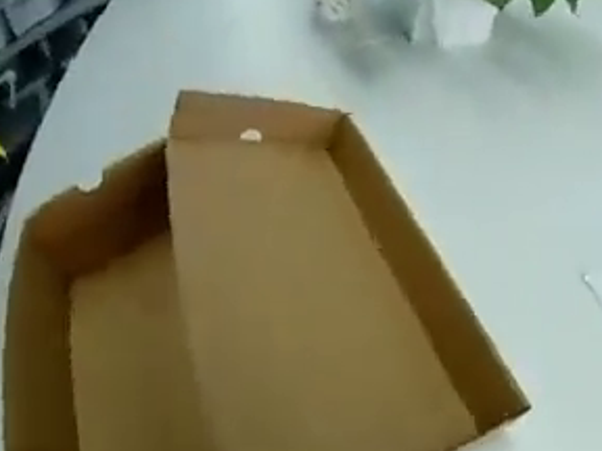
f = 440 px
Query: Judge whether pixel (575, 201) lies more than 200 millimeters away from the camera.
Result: Yes.
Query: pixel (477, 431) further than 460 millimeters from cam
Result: No.
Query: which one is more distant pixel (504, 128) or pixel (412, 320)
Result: Pixel (504, 128).
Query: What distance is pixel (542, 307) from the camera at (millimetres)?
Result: 280 millimeters.
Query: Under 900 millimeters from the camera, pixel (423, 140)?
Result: Yes.
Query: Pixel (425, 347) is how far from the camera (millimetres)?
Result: 268 millimeters.
